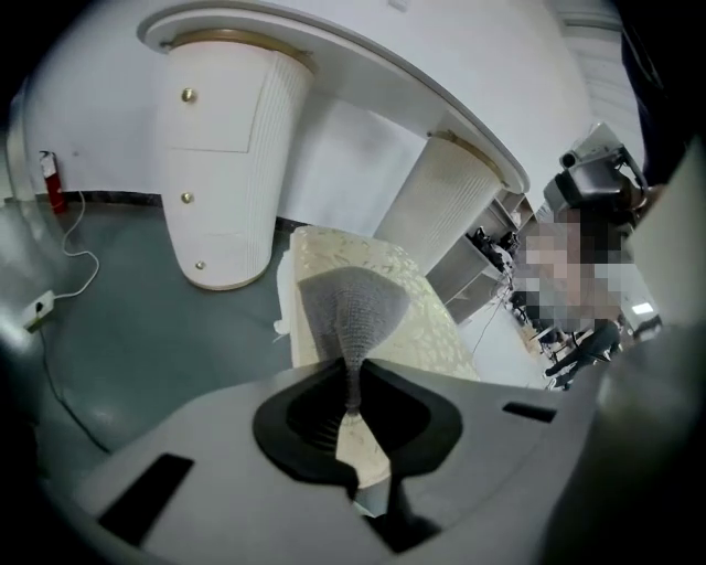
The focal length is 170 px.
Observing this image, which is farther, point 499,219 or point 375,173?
point 499,219

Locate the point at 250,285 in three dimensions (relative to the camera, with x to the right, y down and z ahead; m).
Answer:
(-0.392, 0.018, 0.585)

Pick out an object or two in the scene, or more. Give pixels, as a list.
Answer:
- white cable (65, 296)
- grey knitted cloth (351, 309)

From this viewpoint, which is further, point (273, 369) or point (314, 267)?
point (273, 369)

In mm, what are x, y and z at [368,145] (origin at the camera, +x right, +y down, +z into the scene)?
(75, -624, 641)

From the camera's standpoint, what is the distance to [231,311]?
19.20 inches

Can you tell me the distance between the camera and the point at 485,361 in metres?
1.38

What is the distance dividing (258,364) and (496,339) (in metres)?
2.63

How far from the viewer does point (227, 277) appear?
19.09 inches

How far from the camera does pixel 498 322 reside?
206.3 cm

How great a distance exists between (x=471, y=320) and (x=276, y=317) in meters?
1.88

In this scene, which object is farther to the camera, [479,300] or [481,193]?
[479,300]

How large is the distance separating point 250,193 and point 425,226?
0.52 m

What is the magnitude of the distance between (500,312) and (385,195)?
301.7 centimetres

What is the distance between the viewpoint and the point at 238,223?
0.39 meters

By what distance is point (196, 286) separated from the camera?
472 mm

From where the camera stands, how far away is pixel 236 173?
291mm

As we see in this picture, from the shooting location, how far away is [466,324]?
63.41 inches
